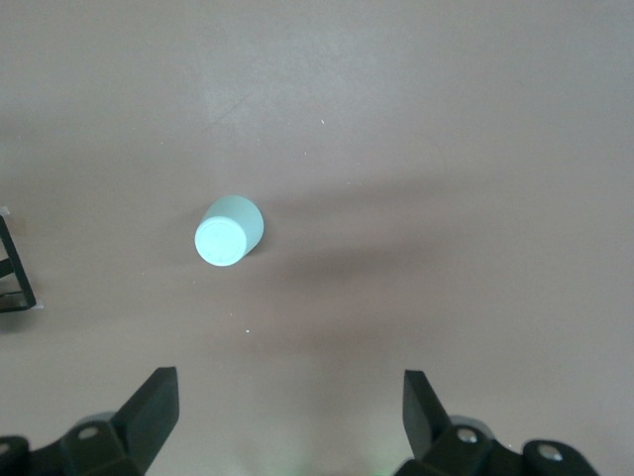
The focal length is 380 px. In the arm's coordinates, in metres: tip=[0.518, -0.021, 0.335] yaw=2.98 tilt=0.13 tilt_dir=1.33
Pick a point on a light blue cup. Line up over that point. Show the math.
Light blue cup: at (230, 230)
Where the gripper would land: (311, 220)
Error right in the picture ≈ -0.084 m
Error up in the picture ≈ 0.008 m (measured parallel to the ground, though from here the point appears below the landing spot)
Picture right, in the arm's axes = (cos(yaw), sin(yaw)) = (cos(2.98), sin(2.98)) = (-0.987, 0.161)
Picture up, in the arm's axes = (-sin(yaw), cos(yaw)) = (-0.161, -0.987)
Move = error right × picture right + error up × picture up = -0.084 × (-0.987, 0.161) + 0.008 × (-0.161, -0.987) = (0.082, -0.021) m
Goal = tip + move = (0.518, -0.021) + (0.082, -0.021) = (0.600, -0.042) m
Distance to move = √(0.082² + (-0.021)²) = 0.085 m
Lined up already (within 0.02 m)? 0.085 ≥ 0.02, so no
